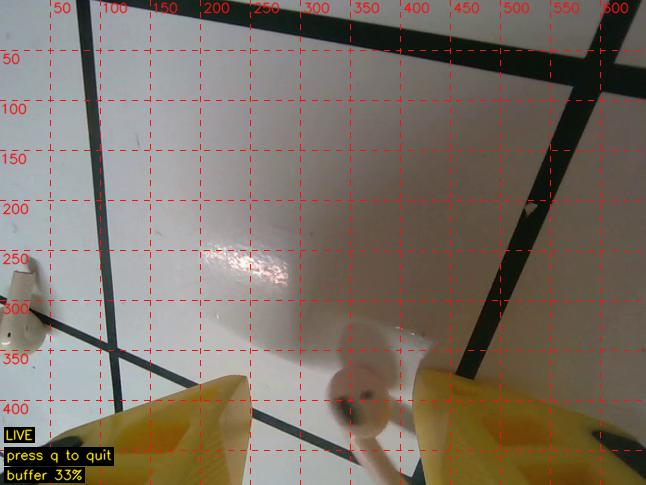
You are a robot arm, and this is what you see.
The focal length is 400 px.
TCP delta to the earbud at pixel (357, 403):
Right: 0.7 cm, down: 0.5 cm, forward: 0.2 cm.
